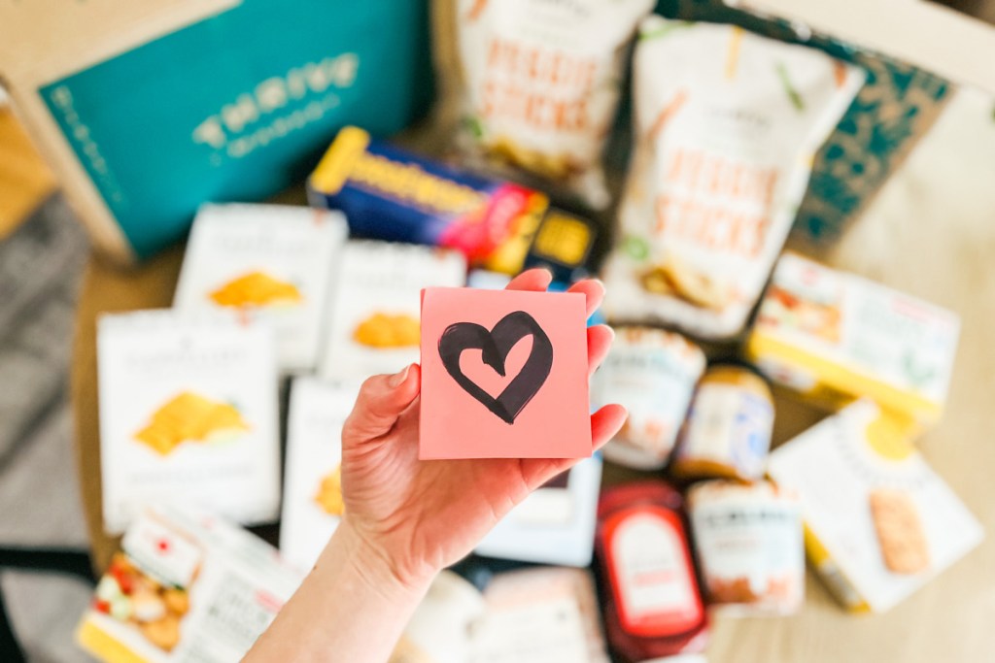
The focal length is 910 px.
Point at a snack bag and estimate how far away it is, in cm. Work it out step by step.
Position in the image: (715, 171)
Edges: (668, 323), (757, 37)
Size in the image = sqrt((757 - 668)**2 + (323 - 37)**2) = 300 px
True size ~ 22.1 cm
Distance = focal length * true size / size in the image = 910 * 22.1 / 300 = 67.0 cm
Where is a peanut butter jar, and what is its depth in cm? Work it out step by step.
Position in the image: (727, 425)
Edges: (708, 478), (748, 365)
Size in the image = sqrt((748 - 708)**2 + (478 - 365)**2) = 120 px
True size ~ 8.4 cm
Distance = focal length * true size / size in the image = 910 * 8.4 / 120 = 63.7 cm
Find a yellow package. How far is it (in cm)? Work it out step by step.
Position in the image: (854, 341)
Edges: (760, 307), (949, 375)
Size in the image = sqrt((949 - 760)**2 + (375 - 307)**2) = 201 px
True size ~ 15.0 cm
Distance = focal length * true size / size in the image = 910 * 15.0 / 201 = 67.9 cm
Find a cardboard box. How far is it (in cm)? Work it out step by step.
Position in the image: (858, 515)
Edges: (812, 428), (925, 581)
Size in the image = sqrt((925 - 812)**2 + (581 - 428)**2) = 190 px
True size ~ 13.6 cm
Distance = focal length * true size / size in the image = 910 * 13.6 / 190 = 65.1 cm
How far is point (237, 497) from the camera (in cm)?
62.5
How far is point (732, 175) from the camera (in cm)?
66.9
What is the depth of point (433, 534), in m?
0.531
